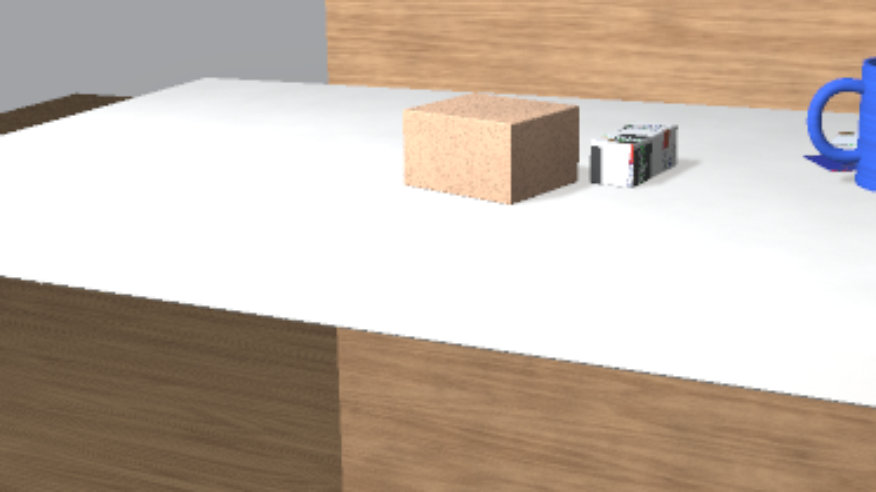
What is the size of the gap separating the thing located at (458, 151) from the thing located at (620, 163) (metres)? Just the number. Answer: 0.009
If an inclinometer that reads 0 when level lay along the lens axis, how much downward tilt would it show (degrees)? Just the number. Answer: 17
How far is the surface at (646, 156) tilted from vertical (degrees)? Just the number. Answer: 1
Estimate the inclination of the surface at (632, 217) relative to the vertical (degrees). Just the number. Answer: 90
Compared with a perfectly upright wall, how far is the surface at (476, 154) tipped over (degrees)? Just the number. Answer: 0
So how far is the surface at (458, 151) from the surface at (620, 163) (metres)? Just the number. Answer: 0.120
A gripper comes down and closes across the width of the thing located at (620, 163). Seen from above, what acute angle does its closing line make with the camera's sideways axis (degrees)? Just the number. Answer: 32
